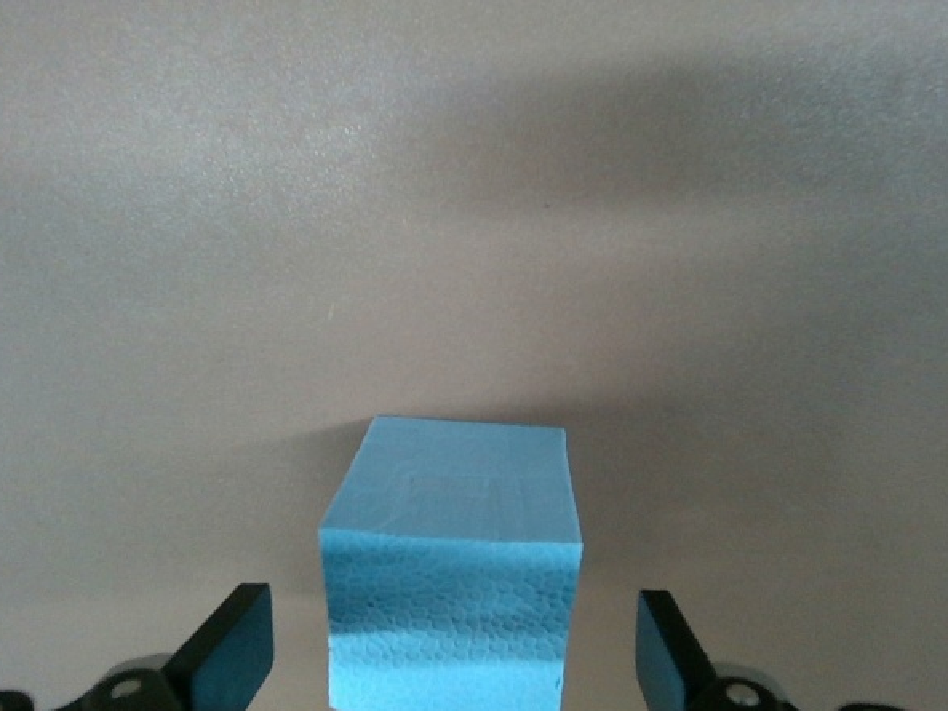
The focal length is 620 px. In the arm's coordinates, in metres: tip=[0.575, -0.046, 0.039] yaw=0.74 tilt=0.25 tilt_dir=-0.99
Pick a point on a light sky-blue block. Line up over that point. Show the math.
Light sky-blue block: at (450, 590)
Spot straight below the gripper: (455, 624)
Offset right in the picture ≈ 0.002 m
Offset up in the picture ≈ 0.025 m
Picture right, in the arm's axes = (cos(yaw), sin(yaw)) = (cos(0.74), sin(0.74)) = (0.738, 0.674)
Picture up, in the arm's axes = (-sin(yaw), cos(yaw)) = (-0.674, 0.738)
Move = offset right * picture right + offset up * picture up = 0.002 * (0.738, 0.674) + 0.025 * (-0.674, 0.738) = (-0.015, 0.020) m
New position = tip + move = (0.575, -0.046) + (-0.015, 0.020) = (0.560, -0.026) m
Length of the move = sqrt((-0.015)^2 + 0.020^2) = 0.025 m
Lined up already (within 0.02 m)? 0.025 >= 0.02, so no
